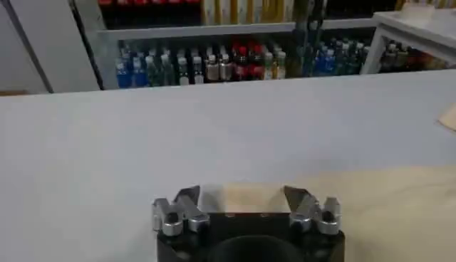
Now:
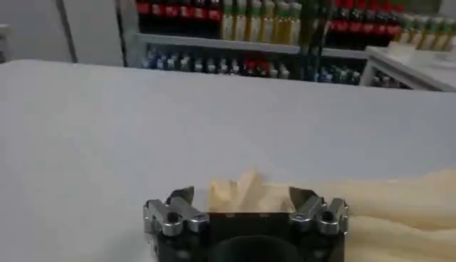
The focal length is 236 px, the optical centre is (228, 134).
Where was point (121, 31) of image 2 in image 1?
[82, 32]
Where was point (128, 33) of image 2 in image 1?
[91, 32]
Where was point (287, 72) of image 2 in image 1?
[283, 55]
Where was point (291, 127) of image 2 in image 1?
[347, 166]
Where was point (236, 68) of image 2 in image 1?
[226, 57]
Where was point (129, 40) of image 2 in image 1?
[94, 39]
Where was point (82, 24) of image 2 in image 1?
[39, 25]
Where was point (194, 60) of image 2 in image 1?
[176, 53]
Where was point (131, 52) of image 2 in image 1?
[100, 52]
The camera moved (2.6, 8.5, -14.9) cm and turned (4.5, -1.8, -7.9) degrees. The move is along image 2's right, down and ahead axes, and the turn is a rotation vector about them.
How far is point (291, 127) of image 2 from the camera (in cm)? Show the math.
Match in image 1: (347, 166)
Lens distortion: small
With the camera's turn undone = (347, 166) rotated by (-4.5, 1.8, 7.9) degrees = (351, 203)
Disparity in y = 203 - 127 = 76 px
Pixels from centre = 203 - 134 = 69 px
Depth = (focal length * move down - pixels from centre * move ahead) / disparity = (236 * 8.5 - 69 * (-14.9)) / 76 = (2006 - (-1028.1)) / 76 = 3034.1 / 76 = 39.9 cm
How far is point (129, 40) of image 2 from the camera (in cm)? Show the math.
Match in image 1: (94, 39)
Lens distortion: small
With the camera's turn undone = (94, 39) rotated by (-4.5, 1.8, 7.9) degrees = (120, 45)
Disparity in x = 120 - 129 = -9 px, too small to triangulate
Depth ~ 117.5 cm
